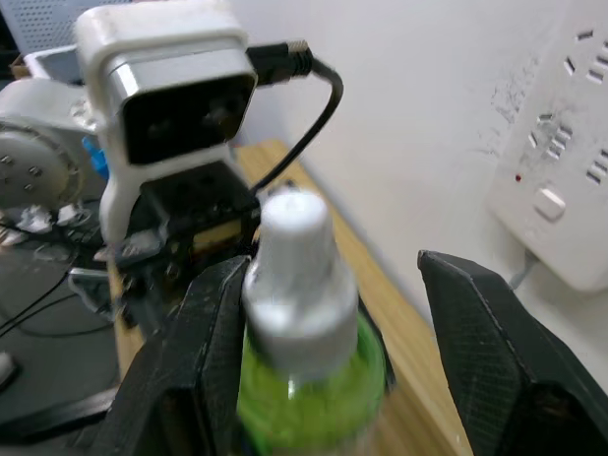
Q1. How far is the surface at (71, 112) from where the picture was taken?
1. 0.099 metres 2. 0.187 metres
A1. 2.

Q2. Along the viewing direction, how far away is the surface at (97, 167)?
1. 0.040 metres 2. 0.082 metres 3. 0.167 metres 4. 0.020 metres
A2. 3.

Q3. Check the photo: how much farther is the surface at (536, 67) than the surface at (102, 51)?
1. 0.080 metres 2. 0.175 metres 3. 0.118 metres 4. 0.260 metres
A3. 3.

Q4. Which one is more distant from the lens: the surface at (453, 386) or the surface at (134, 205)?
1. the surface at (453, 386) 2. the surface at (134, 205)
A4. 2.

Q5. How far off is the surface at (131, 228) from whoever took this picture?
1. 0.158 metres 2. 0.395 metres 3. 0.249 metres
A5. 1.

